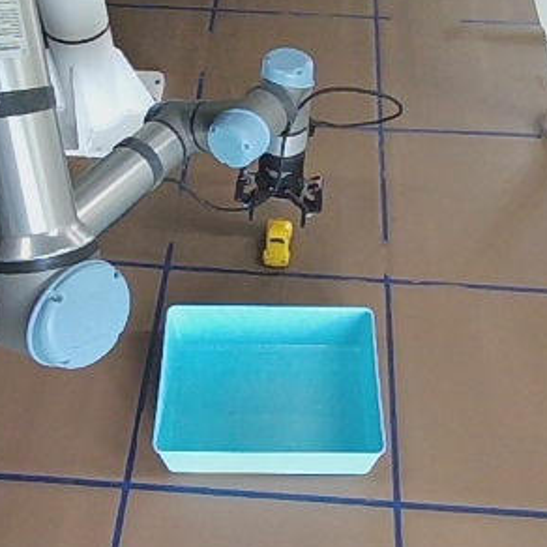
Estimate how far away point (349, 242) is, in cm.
128.7
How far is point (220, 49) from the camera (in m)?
1.62
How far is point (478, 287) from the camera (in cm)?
123.0
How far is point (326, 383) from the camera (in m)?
1.11
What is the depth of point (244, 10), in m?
1.71
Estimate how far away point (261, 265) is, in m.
1.26
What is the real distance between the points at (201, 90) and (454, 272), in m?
0.69
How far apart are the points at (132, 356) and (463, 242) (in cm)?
64.3
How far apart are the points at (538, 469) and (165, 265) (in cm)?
70.3
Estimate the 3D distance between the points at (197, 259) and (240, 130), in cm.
38.5
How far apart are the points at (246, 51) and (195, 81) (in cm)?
16.1
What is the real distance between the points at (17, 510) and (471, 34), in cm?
142.1
